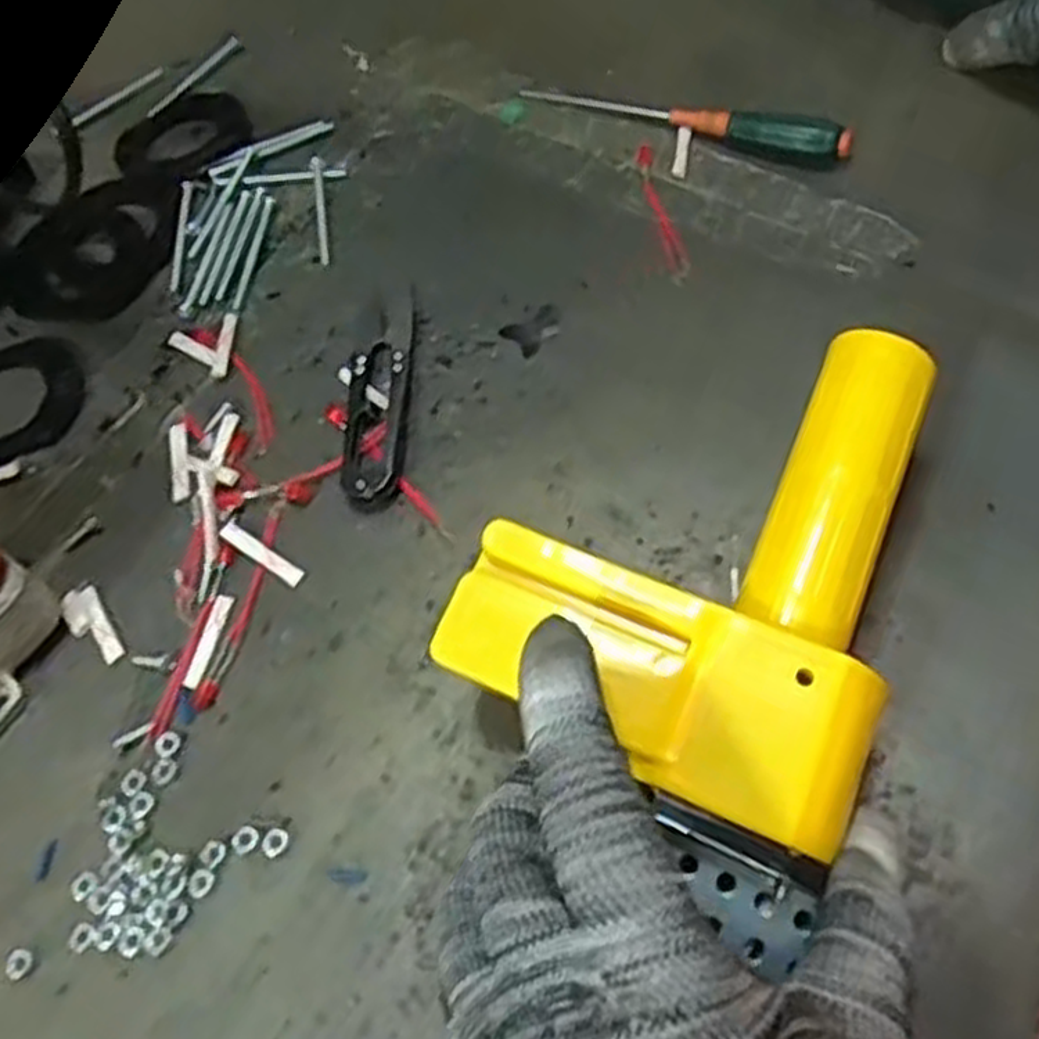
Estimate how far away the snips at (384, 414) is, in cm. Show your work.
Edges: (408, 290), (387, 507)
True size ≈ 7.9 cm
Size in pixels = √((408 − 387)² + (507 − 290)²) = 218 px
Focal length ≈ 990 px
Distance from the camera = focal length × true size / size in pixels = 990 × 7.9 / 218 = 35.9 cm
